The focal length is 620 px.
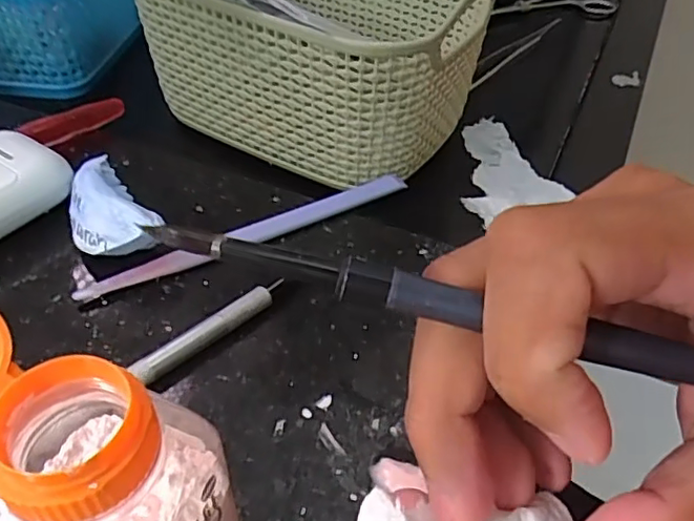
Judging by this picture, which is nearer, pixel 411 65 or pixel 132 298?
pixel 132 298

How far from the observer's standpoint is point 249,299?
0.214 m

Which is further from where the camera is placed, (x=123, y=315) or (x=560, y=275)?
(x=123, y=315)

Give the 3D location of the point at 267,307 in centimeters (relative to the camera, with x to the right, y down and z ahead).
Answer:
(-2.8, 1.6, 21.7)

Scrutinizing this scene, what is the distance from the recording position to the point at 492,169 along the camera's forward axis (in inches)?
12.47

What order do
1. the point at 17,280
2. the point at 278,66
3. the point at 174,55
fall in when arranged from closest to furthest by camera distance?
the point at 17,280
the point at 278,66
the point at 174,55

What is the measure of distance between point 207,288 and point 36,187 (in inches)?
3.16

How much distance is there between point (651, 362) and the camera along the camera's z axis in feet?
0.392

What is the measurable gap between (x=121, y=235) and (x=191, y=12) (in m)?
0.117

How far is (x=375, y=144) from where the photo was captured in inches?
10.72

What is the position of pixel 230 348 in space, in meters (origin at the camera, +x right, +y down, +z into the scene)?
(-0.039, 0.030, 0.209)

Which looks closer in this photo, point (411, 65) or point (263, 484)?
point (263, 484)

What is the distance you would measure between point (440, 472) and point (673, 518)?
0.043 meters

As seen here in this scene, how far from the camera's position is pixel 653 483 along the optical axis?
123 millimetres

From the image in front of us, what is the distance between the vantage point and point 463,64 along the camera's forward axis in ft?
0.939

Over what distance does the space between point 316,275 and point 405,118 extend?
164 mm

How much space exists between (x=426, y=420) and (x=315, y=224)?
14.0cm

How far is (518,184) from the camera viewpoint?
307 millimetres

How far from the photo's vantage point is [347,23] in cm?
36.8

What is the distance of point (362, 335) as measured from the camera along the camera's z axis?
0.700 feet

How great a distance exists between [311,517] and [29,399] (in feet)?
0.272

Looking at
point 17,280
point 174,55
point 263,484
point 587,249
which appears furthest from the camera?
point 174,55

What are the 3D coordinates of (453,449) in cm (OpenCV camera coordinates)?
(2.1, 3.7, 12.3)
